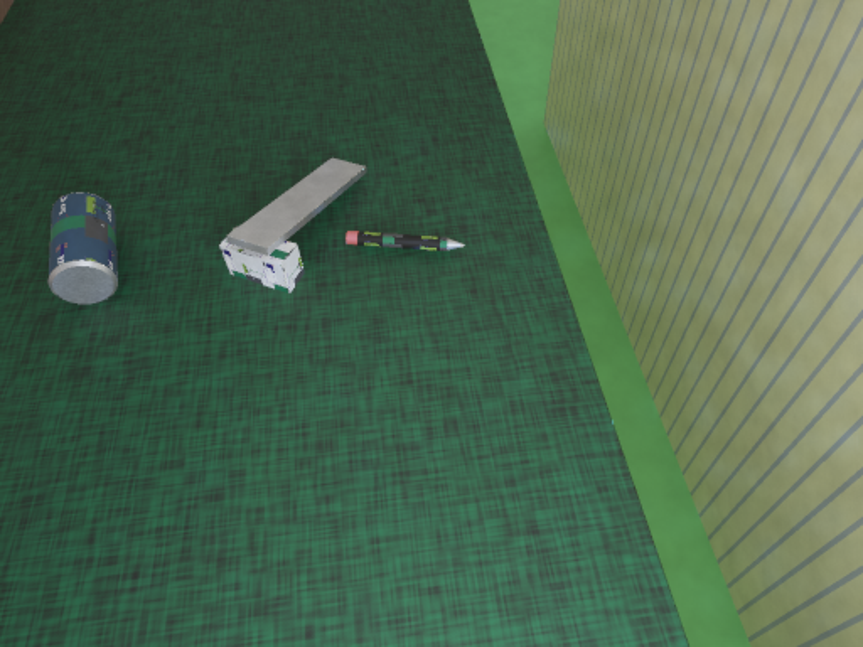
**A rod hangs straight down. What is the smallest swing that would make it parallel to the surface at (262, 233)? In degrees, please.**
76

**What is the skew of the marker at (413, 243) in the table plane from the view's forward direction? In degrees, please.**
81

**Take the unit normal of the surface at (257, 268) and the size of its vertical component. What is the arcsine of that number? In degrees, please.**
0

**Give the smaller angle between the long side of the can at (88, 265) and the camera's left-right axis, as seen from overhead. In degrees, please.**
72

